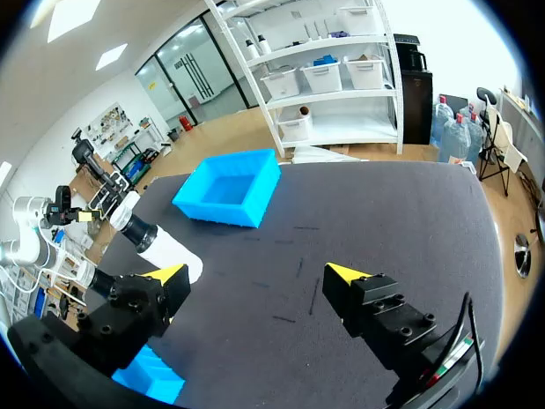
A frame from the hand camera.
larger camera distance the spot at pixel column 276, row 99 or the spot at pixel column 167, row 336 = the spot at pixel column 276, row 99
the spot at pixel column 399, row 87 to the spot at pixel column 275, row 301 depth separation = 57.4 cm
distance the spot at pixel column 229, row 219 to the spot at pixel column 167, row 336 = 28.6 cm
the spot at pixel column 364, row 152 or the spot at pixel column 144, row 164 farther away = the spot at pixel column 144, row 164
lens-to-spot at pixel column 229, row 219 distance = 38.0 cm
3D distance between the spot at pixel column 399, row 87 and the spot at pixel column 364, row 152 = 63.8 cm
